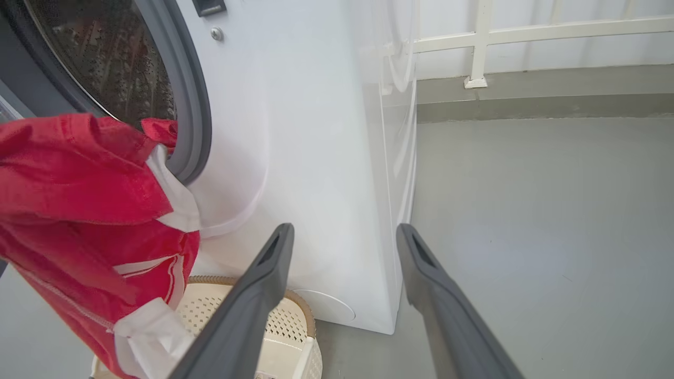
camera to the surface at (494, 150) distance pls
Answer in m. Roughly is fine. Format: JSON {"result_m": 0.75}
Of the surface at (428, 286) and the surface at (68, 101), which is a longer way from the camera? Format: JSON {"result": "surface at (68, 101)"}
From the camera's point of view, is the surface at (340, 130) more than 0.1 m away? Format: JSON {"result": true}
